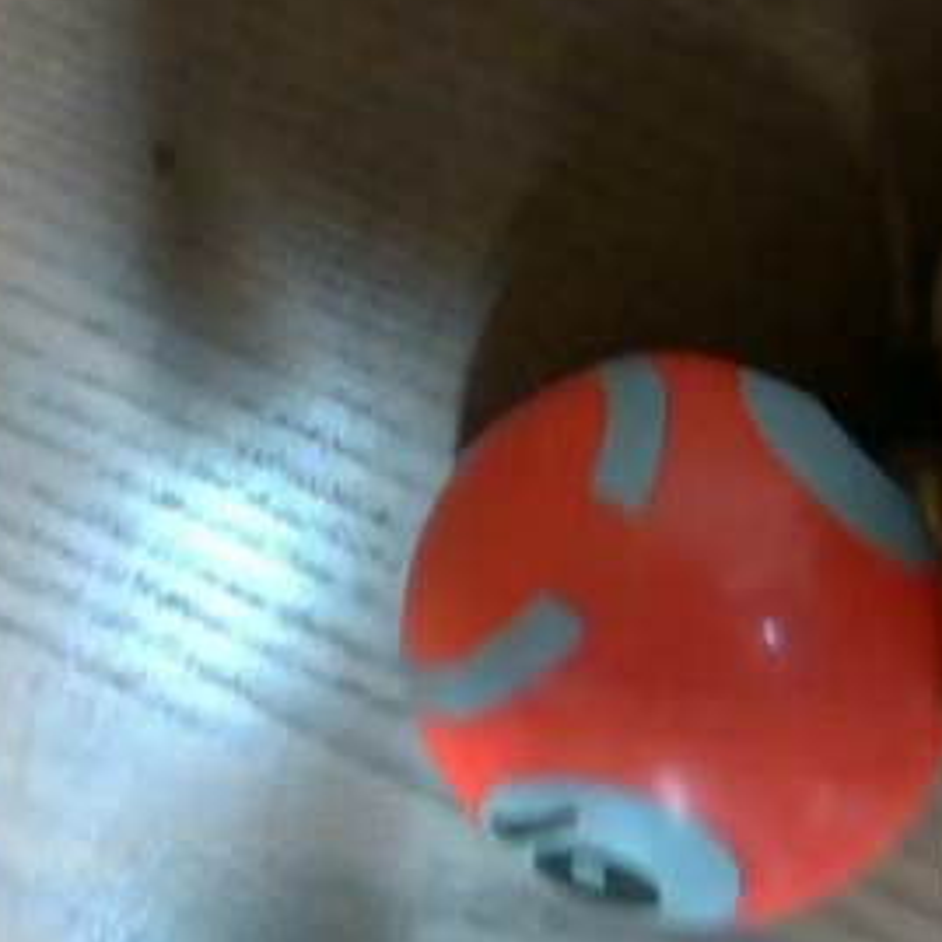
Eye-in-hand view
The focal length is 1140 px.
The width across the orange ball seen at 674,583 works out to 2.2 in.
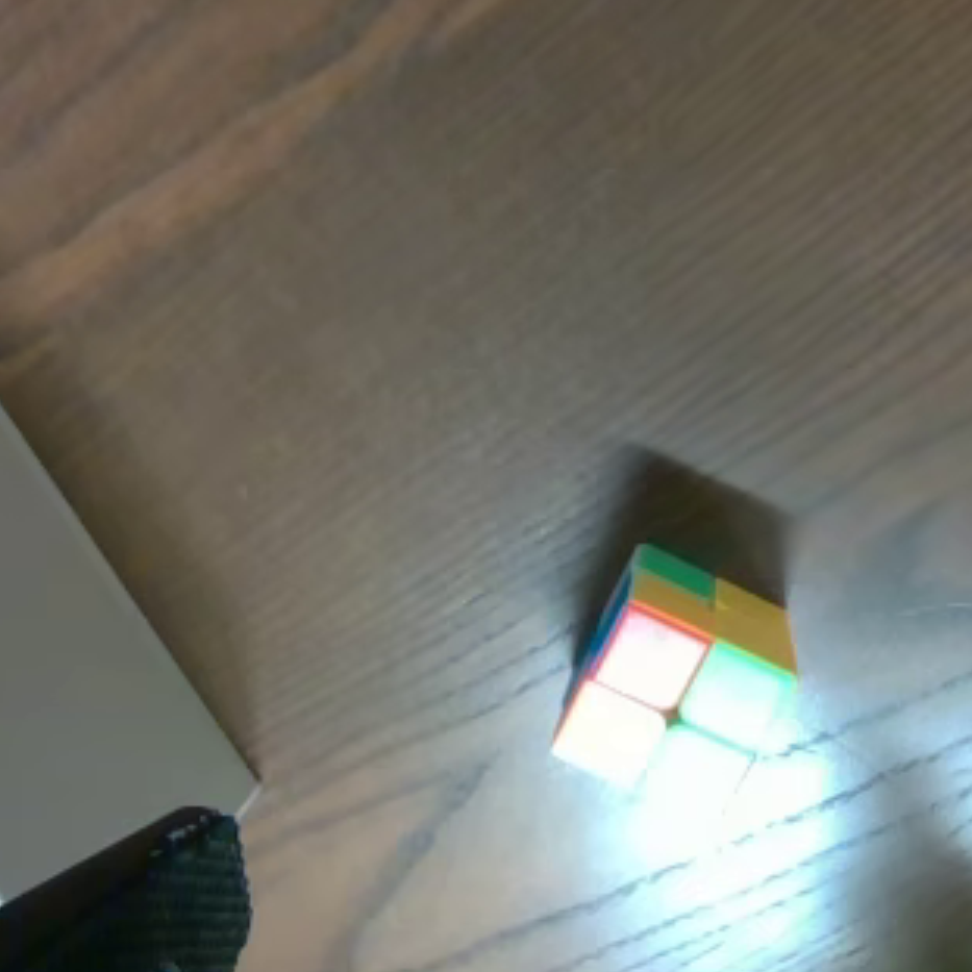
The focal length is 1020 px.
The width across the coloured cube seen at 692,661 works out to 2.1 in.
